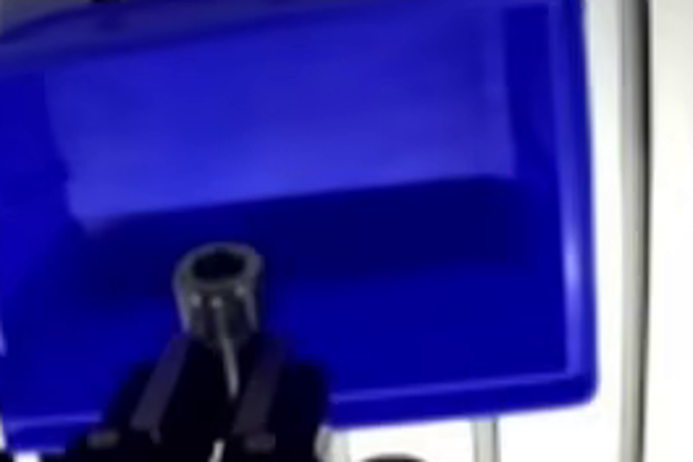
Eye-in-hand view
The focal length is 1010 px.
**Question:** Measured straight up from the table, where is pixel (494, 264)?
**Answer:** Its height is 2.5 cm.

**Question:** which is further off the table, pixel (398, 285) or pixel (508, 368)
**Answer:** It's pixel (508, 368).

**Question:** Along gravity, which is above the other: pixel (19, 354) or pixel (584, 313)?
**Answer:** It's pixel (584, 313).

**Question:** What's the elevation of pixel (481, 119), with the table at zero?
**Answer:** Its height is 0.0 cm.

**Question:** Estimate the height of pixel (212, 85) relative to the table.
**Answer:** Its height is 0.0 cm.

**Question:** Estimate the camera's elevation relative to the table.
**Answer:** It's 28.3 cm up.

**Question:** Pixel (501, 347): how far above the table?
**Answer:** Its height is 6.0 cm.

